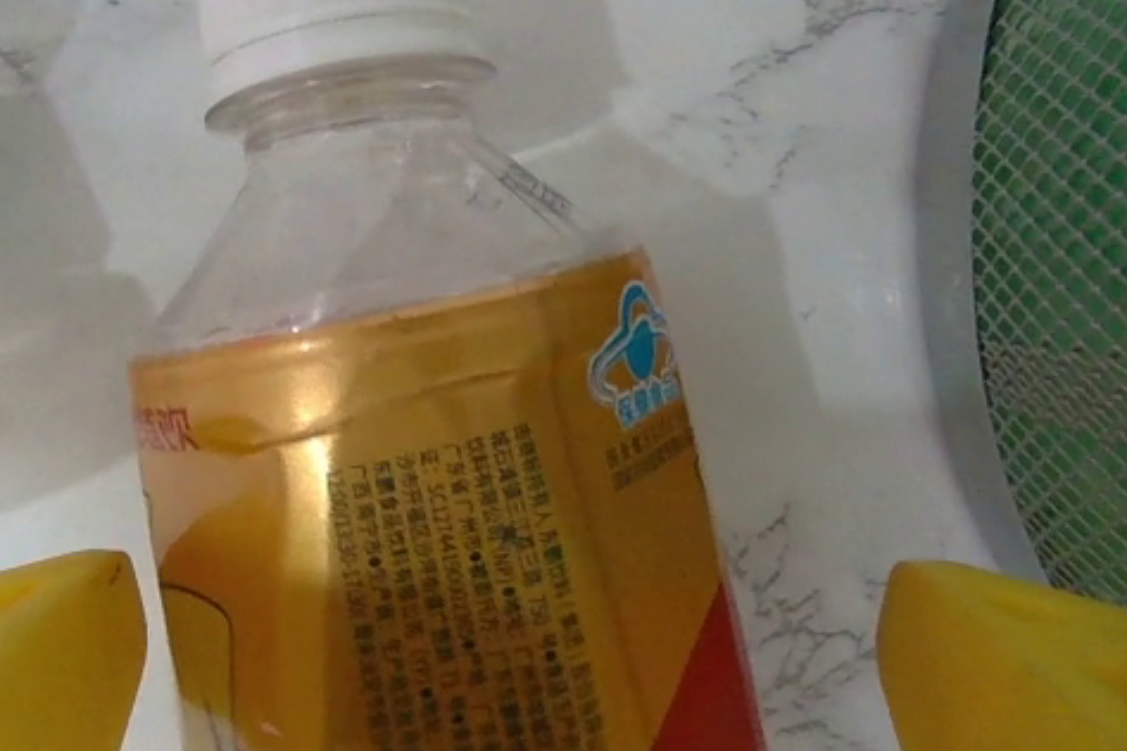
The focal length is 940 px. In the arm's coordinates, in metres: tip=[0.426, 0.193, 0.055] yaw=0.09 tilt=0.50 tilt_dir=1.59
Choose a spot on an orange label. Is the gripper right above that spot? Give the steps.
Orange label: at (441, 571)
Going straight down, the gripper lands at: (514, 606)
Error right in the picture: about -0.006 m
Error up in the picture: about 0.010 m
Picture right, in the arm's axes = (cos(yaw), sin(yaw)) = (cos(0.09), sin(0.09)) = (0.996, 0.090)
Picture up, in the arm's axes = (-sin(yaw), cos(yaw)) = (-0.090, 0.996)
Move = error right * picture right + error up * picture up = -0.006 * (0.996, 0.090) + 0.010 * (-0.090, 0.996) = (-0.007, 0.009) m
Target = tip + move = (0.426, 0.193) + (-0.007, 0.009) = (0.419, 0.202) m
Length of the move = sqrt((-0.007)^2 + 0.009^2) = 0.011 m
Lined up (within 0.02 m)? 0.011 < 0.02, so yes
